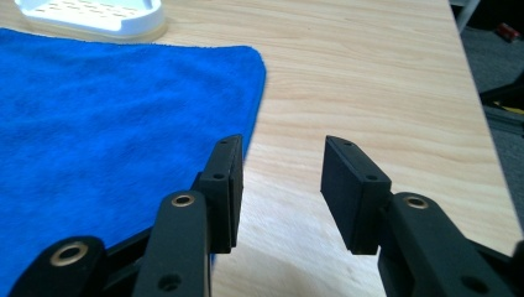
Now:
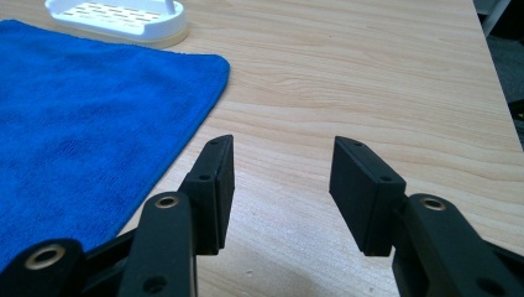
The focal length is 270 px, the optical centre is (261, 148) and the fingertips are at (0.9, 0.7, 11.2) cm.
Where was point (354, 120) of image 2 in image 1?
[332, 110]
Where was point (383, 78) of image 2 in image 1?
[360, 69]
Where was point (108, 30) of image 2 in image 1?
[82, 26]
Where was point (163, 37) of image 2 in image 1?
[142, 33]
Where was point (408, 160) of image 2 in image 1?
[384, 146]
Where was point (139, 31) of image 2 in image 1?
[115, 27]
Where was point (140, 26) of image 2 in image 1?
[116, 22]
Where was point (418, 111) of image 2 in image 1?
[393, 100]
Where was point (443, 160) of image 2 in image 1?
[416, 145]
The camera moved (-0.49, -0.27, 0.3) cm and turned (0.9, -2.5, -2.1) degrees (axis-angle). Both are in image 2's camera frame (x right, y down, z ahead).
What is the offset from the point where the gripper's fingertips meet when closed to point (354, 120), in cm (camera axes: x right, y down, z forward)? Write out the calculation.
Same point in image 1: (332, 110)
Lens distortion: small
With the camera's turn undone = (332, 110) rotated by (-0.9, 2.5, 2.1) degrees = (346, 117)
Shift in x = 346 − 354 = -8 px, too small to triangulate
Estimated depth ≈ 20.1 cm
Right of the camera = (x − centre x) × depth ÷ focal length = (354 − 261) × 20.1 ÷ 270 = 6.9 cm
Down from the camera = (y − centre y) × depth ÷ focal length = (120 − 148) × 20.1 ÷ 270 = -2.1 cm
From the fingertips = (right, down, depth) − fingertips = (6.9, -2.1, 20.1) − (0.9, 0.7, 11.2) = (6.0, -2.8, 8.9) cm
Between the fingers? no
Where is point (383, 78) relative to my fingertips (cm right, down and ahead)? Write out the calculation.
Same point in image 1: (360, 69)
Lens distortion: small
With the camera's turn undone = (360, 69) rotated by (-0.9, 2.5, 2.1) degrees = (376, 76)
Shift in x = 376 − 383 = -7 px, too small to triangulate
Estimated depth ≈ 23.7 cm
Right of the camera = (x − centre x) × depth ÷ focal length = (383 − 261) × 23.7 ÷ 270 = 10.7 cm
Down from the camera = (y − centre y) × depth ÷ focal length = (78 − 148) × 23.7 ÷ 270 = -6.1 cm
From the fingertips = (right, down, depth) − fingertips = (10.7, -6.1, 23.7) − (0.9, 0.7, 11.2) = (9.8, -6.8, 12.5) cm
Between the fingers? no
